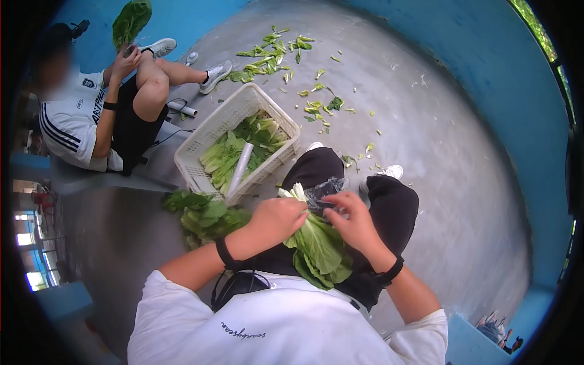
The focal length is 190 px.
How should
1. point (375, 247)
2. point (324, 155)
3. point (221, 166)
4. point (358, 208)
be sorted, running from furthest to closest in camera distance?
1. point (221, 166)
2. point (324, 155)
3. point (358, 208)
4. point (375, 247)

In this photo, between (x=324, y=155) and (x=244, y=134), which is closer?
(x=324, y=155)

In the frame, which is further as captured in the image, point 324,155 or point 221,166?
point 221,166

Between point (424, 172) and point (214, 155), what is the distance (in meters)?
1.280

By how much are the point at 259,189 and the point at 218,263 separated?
0.739 metres

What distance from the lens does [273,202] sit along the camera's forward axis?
352mm

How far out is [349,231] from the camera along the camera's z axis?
1.129 feet

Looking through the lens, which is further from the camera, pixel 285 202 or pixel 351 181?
pixel 351 181

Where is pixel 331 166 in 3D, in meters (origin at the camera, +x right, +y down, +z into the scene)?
(0.091, -0.016, 0.463)

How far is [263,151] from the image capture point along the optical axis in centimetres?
97.2

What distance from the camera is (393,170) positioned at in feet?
3.074

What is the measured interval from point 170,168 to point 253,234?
1148 mm

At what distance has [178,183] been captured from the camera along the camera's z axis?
1.090 meters

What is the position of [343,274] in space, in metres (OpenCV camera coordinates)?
(0.110, 0.228, 0.371)

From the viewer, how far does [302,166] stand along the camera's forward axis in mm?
483

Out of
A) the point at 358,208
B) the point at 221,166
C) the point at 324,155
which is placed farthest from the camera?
the point at 221,166

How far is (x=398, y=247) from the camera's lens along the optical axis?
1.495ft

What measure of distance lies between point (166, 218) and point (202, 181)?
0.471 m

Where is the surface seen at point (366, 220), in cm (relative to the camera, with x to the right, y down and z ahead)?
(14.3, 9.4, 34.9)

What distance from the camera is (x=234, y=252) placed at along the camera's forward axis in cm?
31.0

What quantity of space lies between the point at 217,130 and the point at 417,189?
1.221 m

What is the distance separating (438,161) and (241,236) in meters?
1.291

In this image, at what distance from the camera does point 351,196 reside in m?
0.392
